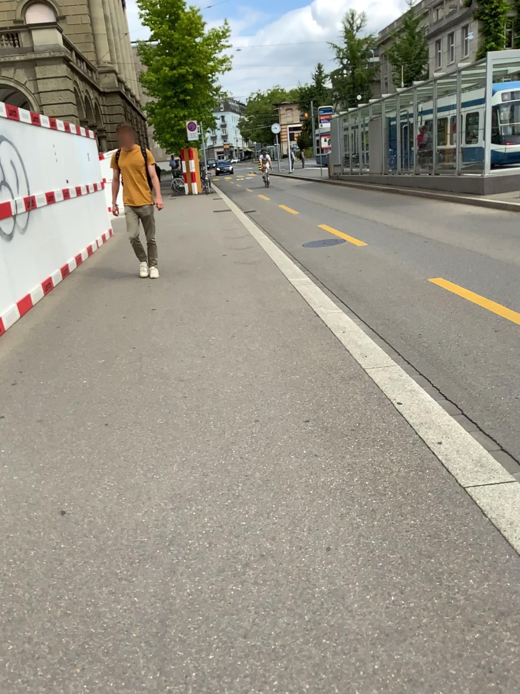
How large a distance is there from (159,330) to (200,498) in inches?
104

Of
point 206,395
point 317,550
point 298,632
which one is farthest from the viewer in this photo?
point 206,395

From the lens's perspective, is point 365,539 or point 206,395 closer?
point 365,539

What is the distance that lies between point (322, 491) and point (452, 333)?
2.59 meters

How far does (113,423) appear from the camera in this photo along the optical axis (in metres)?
3.29

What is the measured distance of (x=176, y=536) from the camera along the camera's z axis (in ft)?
7.41

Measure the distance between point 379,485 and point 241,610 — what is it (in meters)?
0.91

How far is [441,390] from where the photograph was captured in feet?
12.1

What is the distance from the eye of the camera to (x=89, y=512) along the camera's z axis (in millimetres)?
2451

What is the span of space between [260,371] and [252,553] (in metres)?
1.89

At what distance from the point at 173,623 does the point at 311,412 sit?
164cm

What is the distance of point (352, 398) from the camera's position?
3420 mm

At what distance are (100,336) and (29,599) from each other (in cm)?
310

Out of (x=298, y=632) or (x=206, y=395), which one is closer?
(x=298, y=632)

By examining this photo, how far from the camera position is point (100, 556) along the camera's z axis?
217 cm

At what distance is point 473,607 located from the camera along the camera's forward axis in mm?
1822

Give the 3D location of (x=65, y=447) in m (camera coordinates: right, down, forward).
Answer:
(-1.04, 0.54, 3.04)

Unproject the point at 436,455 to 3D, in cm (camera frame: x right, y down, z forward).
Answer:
(84, 53, 274)

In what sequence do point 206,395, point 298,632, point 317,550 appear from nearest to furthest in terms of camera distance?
point 298,632, point 317,550, point 206,395

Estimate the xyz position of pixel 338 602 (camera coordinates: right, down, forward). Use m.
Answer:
(0.25, 0.84, 1.88)

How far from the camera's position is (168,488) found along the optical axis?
261 centimetres

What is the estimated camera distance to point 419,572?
78.3 inches
